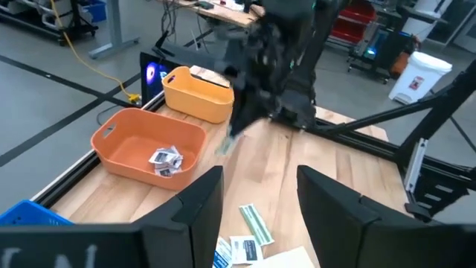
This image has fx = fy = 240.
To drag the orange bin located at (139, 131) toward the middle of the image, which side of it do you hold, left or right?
right

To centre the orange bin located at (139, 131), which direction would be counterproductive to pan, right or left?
right

